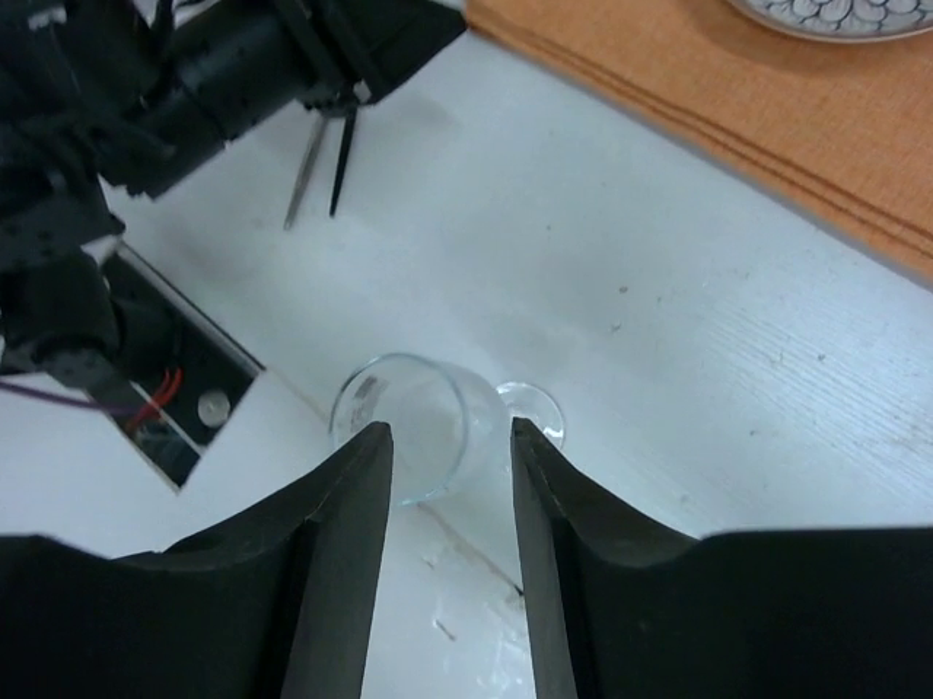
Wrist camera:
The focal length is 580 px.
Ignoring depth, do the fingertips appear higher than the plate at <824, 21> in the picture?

No

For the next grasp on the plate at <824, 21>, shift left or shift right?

Right

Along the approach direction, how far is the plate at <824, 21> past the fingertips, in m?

0.314m

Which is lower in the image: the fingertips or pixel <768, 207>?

The fingertips

